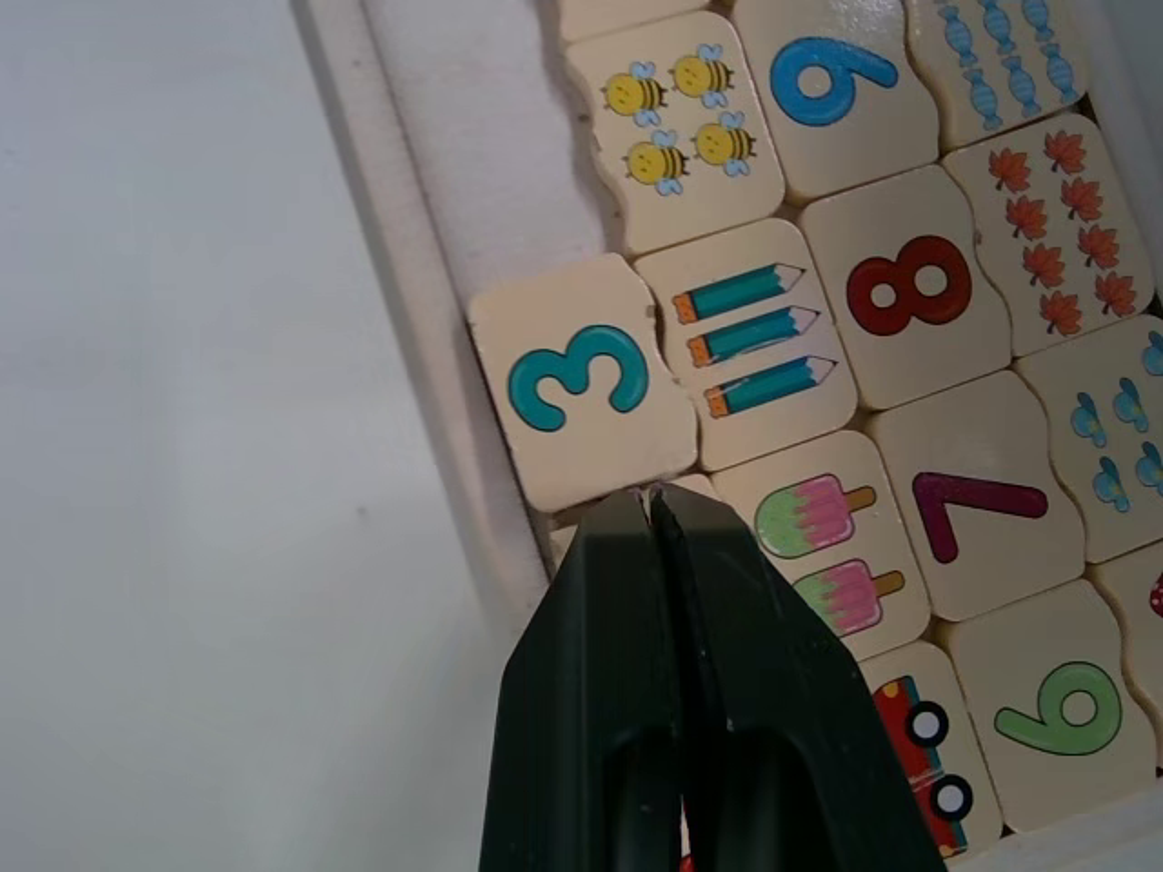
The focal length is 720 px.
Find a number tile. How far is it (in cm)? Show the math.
Pixel: (1067, 740)
Edge pixels: (1019, 604), (1090, 808)
Size in pixels = sqrt((1090 - 1019)^2 + (808 - 604)^2) = 216 px
Actual size: about 3.5 cm
Depth = focal length * actual size / size in pixels = 720 * 3.5 / 216 = 11.7 cm
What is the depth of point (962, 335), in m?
0.115
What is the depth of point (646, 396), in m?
0.110
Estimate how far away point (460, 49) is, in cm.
11.5
